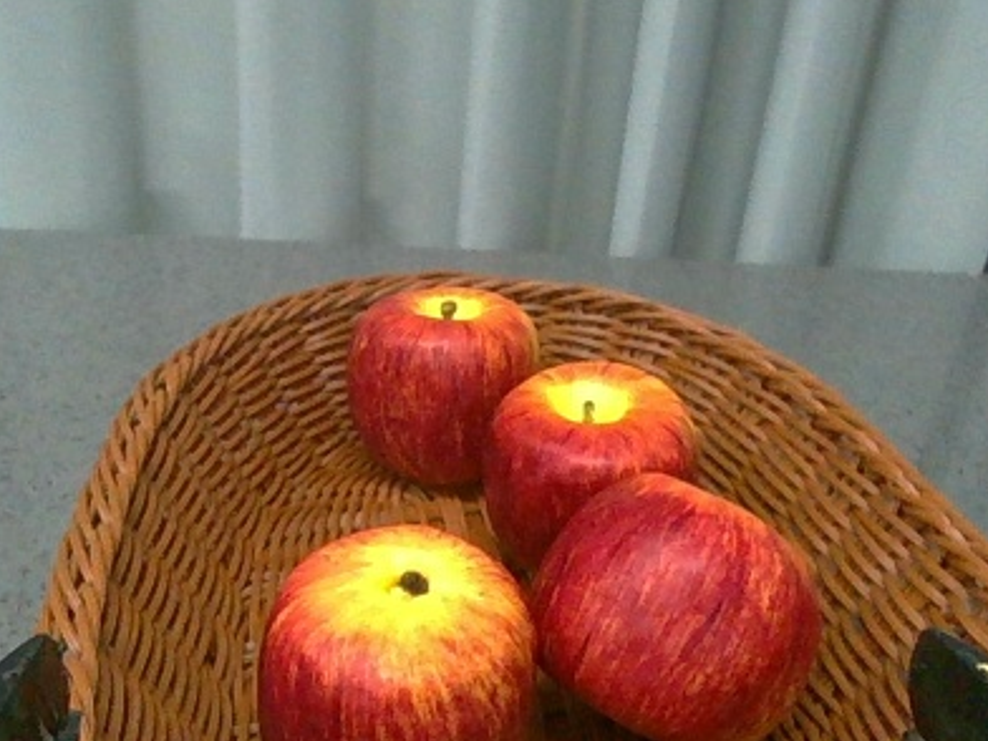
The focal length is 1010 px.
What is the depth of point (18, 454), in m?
0.416
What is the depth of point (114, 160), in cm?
65.9
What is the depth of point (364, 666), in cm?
21.8
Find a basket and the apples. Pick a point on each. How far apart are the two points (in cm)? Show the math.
Basket: pixel (155, 472), depth ≈ 29.9 cm
Apples: pixel (394, 689), depth ≈ 21.7 cm
Offset across the image ≈ 8.2 cm
Depth offset = 29.9 - 21.7 = 8.2 cm
Total distance = √(offset across the image² + depth offset²) = √(8.2² + 8.2²) = 11.6 cm
